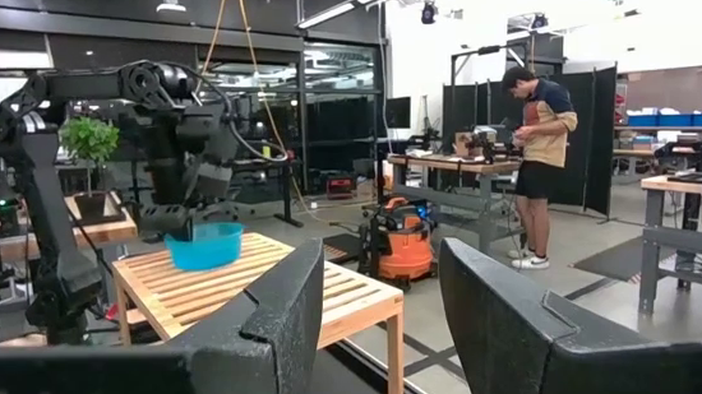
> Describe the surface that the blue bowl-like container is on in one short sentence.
It is on a light wooden table with a slatted top.
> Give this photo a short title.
Robot arm in a busy workshop
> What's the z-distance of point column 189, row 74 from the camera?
The depth of point column 189, row 74 is 0.57 m.
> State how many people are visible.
One person
